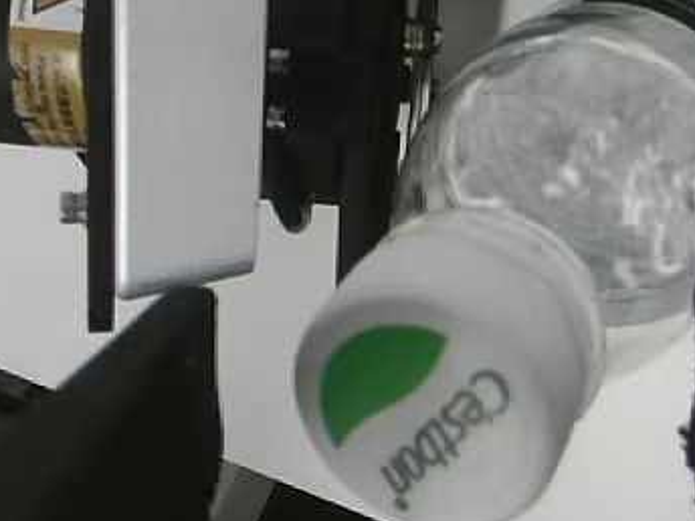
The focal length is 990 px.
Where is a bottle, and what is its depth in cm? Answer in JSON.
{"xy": [578, 176], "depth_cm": 14.5}
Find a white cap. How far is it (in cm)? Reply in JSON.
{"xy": [449, 368], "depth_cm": 10.3}
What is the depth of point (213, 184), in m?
0.153
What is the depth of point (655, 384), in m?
0.296
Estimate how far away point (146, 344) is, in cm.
10.0
